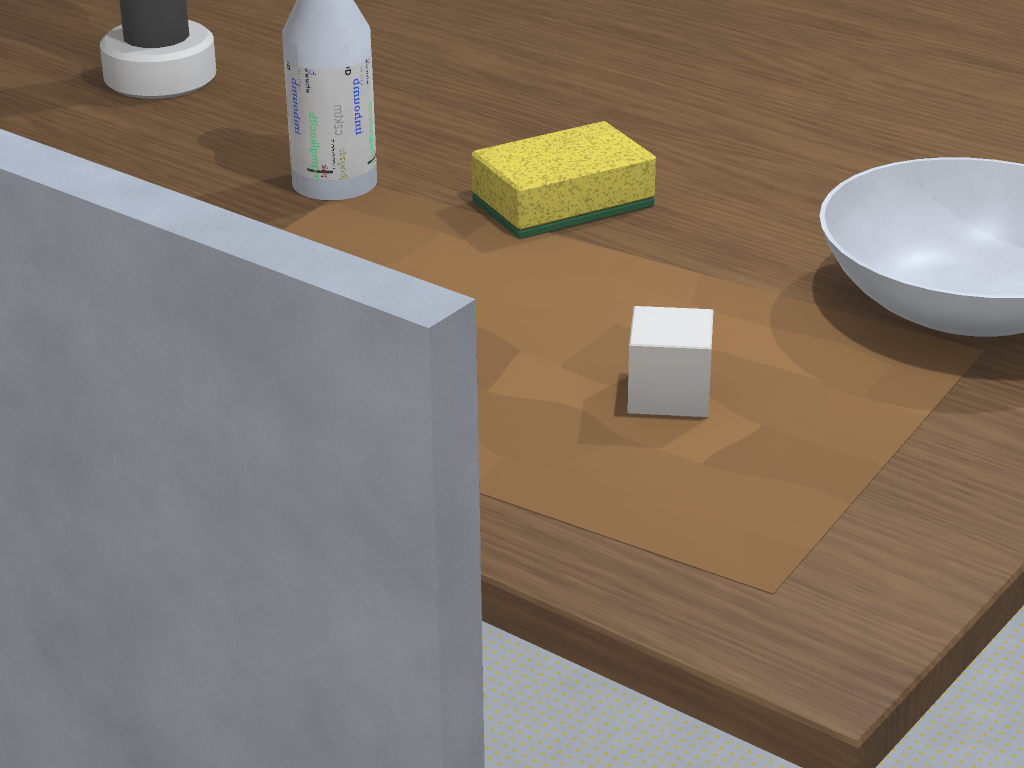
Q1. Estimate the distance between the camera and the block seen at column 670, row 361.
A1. Depth: 3.8 feet.

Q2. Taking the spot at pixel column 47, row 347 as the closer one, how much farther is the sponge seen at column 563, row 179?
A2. That's about 2.3 feet.

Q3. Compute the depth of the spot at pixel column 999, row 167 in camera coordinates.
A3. Its depth is about 4.4 feet.

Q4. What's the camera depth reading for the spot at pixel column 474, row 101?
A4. Around 5.2 feet.

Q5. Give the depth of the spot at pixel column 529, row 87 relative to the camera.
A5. About 5.2 feet.

